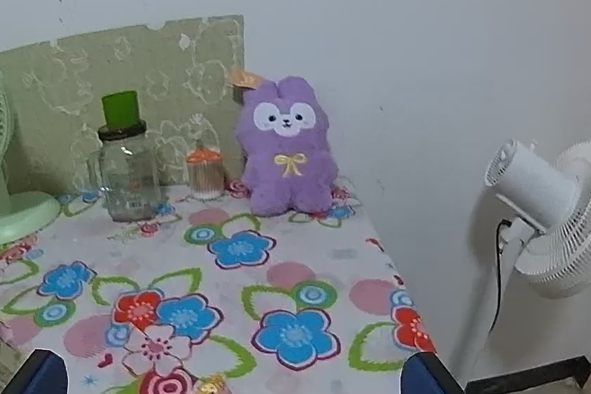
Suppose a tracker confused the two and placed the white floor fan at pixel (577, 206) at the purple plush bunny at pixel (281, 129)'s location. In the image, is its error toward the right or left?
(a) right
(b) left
b
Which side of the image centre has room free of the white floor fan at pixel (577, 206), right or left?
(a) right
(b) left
b
